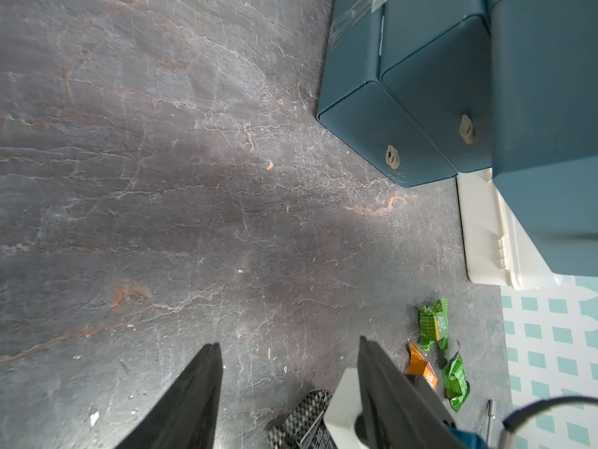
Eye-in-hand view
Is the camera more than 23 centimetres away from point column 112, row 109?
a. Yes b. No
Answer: b. No
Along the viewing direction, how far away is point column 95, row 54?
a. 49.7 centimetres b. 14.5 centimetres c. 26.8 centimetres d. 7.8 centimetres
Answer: b. 14.5 centimetres
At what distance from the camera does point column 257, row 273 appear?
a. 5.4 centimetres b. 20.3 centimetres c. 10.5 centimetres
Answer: b. 20.3 centimetres
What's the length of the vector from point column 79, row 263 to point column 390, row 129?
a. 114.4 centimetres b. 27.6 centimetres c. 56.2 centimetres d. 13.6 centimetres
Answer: b. 27.6 centimetres
